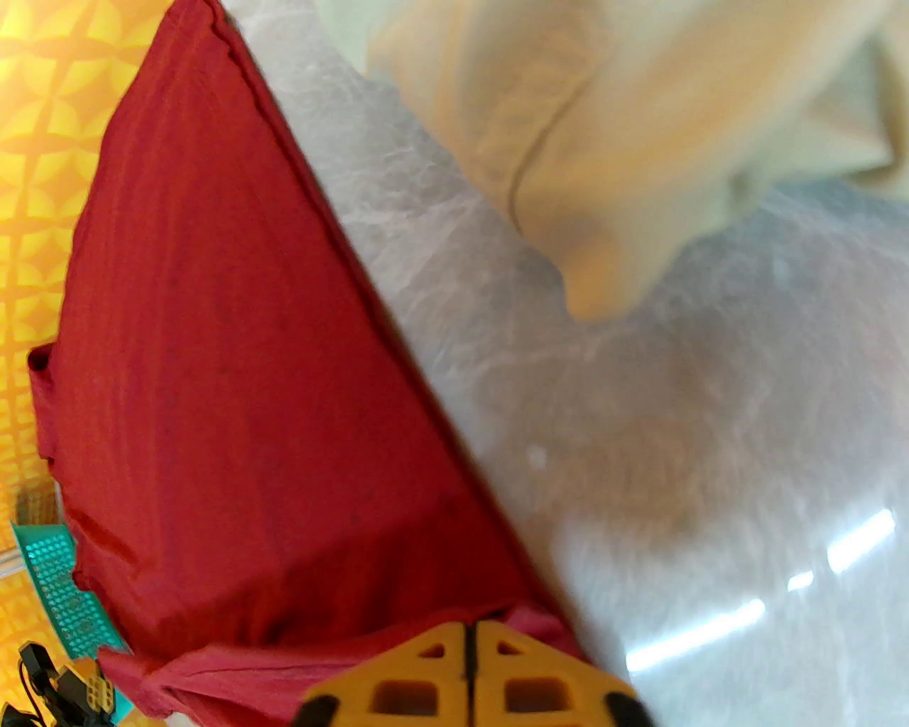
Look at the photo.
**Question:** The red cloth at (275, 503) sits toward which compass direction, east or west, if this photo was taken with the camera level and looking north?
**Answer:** west

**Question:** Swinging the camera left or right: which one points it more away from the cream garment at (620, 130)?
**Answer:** left

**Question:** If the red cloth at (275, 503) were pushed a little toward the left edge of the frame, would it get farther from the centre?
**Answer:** yes

